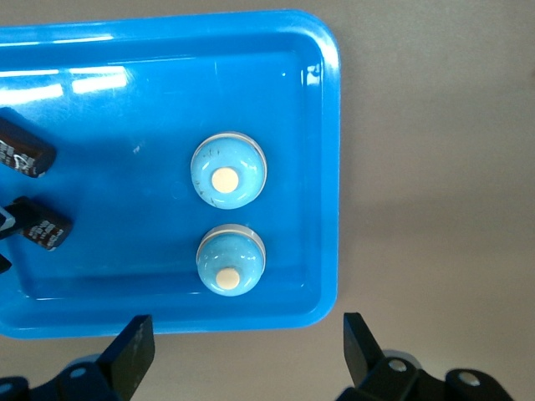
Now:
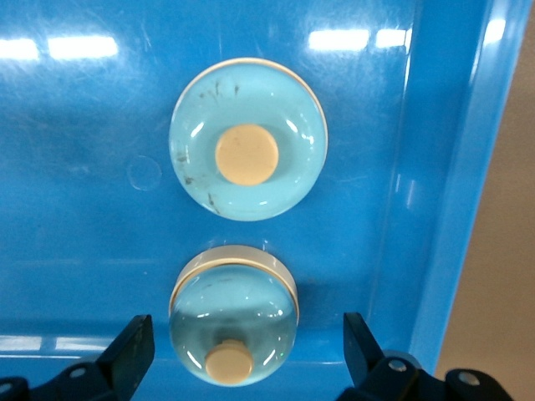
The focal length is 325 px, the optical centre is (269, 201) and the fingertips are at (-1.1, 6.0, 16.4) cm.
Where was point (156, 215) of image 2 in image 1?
[186, 211]
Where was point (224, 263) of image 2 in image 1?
[222, 232]
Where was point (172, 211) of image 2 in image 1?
[194, 208]
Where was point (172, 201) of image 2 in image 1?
[194, 203]
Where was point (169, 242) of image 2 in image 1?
[194, 224]
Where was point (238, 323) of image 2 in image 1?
[231, 259]
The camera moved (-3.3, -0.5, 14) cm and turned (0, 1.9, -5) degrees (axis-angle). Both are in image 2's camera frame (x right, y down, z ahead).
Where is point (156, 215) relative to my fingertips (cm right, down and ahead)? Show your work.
Same point in image 1: (186, 211)
Lens distortion: small
Without the rotation = (186, 211) rotated by (0, -1.9, 5) degrees = (174, 203)
Shift in x = 174 - 156 = 18 px
Pixels from centre = 174 - 269 = -95 px
Depth = (focal length * move right - pixels from centre * move ahead) / shift = (325 * (-3.3) - (-95) * 14) / 18 = (-1072.5 - (-1330)) / 18 = 257.5 / 18 = 14.3 cm
Right of the camera = (x - centre x) * depth / focal length = (156 - 269) * 14.3 / 325 = -5.0 cm
Down from the camera = (y - centre y) * depth / focal length = (215 - 201) * 14.3 / 325 = 0.6 cm
From the fingertips = (right, down, depth) - fingertips = (-5.0, 0.6, 14.3) - (-1.1, 6.0, 16.4) = (-3.9, -5.4, -2.1) cm
If I closed now, would that point be between the fingertips? no
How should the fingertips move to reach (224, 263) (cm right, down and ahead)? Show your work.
Same point in image 1: (222, 232)
Lens distortion: small
Without the rotation = (222, 232) rotated by (0, -1.9, 5) degrees = (208, 227)
Shift in y = 227 - 263 = -36 px
Pixels from centre = 227 - 201 = 26 px
Depth = (focal length * move down - pixels from centre * move ahead) / shift = (325 * (-0.5) - 26 * 14) / (-36) = (-162.5 - 364) / (-36) = -526.5 / (-36) = 14.6 cm
Right of the camera = (x - centre x) * depth / focal length = (224 - 269) * 14.6 / 325 = -2.0 cm
Down from the camera = (y - centre y) * depth / focal length = (263 - 201) * 14.6 / 325 = 2.8 cm
From the fingertips = (right, down, depth) - fingertips = (-2.0, 2.8, 14.6) - (-1.1, 6.0, 16.4) = (-0.9, -3.2, -1.8) cm
If I closed now, would that point be between the fingertips? no
